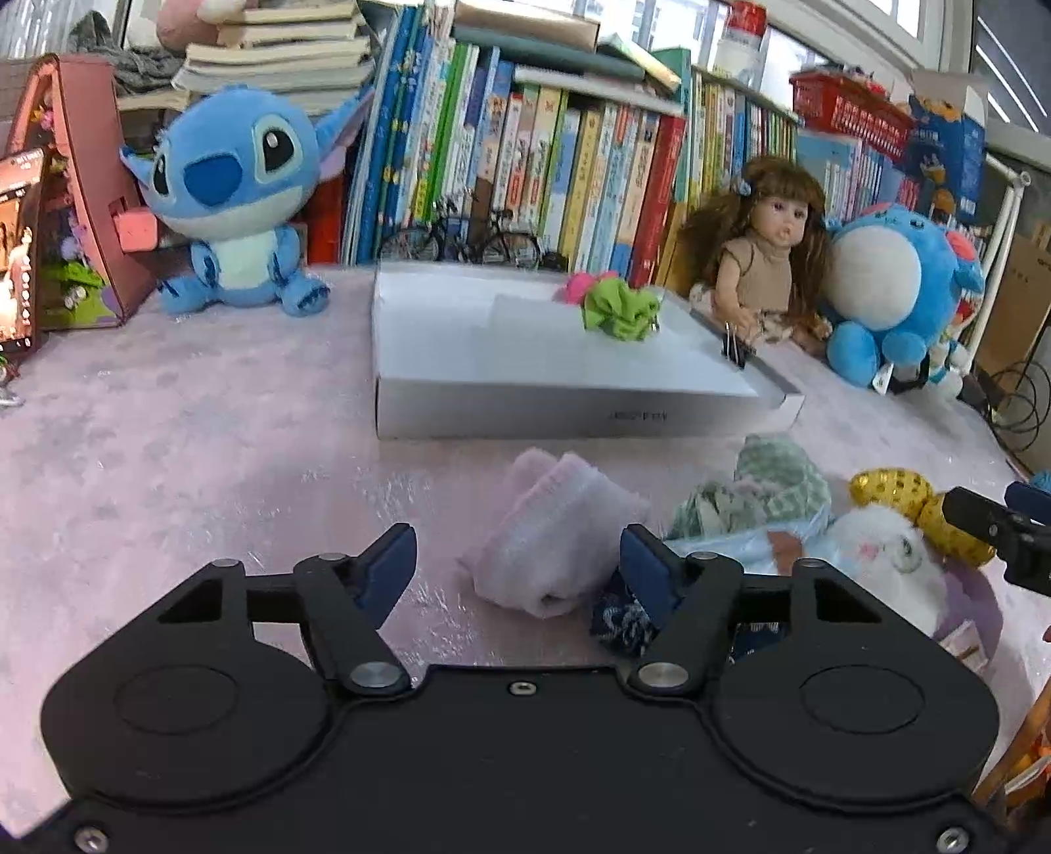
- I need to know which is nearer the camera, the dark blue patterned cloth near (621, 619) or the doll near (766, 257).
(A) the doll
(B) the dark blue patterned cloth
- B
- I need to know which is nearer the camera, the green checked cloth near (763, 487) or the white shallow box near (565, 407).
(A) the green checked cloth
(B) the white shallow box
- A
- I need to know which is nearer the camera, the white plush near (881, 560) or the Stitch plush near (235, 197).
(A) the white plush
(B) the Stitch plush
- A
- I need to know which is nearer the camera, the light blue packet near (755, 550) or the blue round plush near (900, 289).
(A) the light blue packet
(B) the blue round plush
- A
